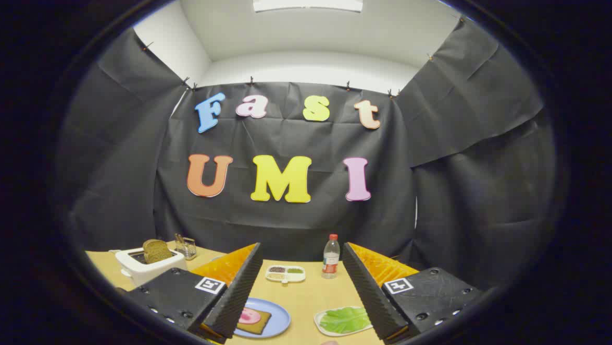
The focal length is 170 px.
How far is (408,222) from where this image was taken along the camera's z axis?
0.94 metres

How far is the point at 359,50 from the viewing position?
152.4cm

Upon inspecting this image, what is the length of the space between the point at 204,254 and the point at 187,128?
98.6 centimetres

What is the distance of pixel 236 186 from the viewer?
3.147 ft

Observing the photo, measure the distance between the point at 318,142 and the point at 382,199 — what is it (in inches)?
23.86

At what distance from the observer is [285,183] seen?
1.00 meters

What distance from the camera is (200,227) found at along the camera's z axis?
32.73 inches

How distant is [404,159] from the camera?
104.2cm

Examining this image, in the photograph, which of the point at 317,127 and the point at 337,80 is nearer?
the point at 317,127

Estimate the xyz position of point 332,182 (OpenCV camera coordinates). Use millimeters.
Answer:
(161, 74, 1029)

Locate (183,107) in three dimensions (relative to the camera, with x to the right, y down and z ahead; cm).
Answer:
(-98.2, -58.5, 95.8)

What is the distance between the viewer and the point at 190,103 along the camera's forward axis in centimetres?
101.4

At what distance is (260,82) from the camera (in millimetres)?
1161

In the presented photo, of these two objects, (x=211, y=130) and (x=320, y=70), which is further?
(x=320, y=70)

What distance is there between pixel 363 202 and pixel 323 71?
146.8 cm

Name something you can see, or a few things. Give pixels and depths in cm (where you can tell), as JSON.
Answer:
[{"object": "blue plate", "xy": [278, 316]}, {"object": "red cap", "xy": [333, 237], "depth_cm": 59.5}, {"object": "wire rack", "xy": [186, 247]}, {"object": "small divided dish", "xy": [285, 274], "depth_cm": 55.8}, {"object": "pink slice", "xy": [249, 316]}, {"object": "leafy greens", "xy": [345, 319]}]

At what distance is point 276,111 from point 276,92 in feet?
0.70

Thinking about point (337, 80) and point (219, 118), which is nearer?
point (219, 118)
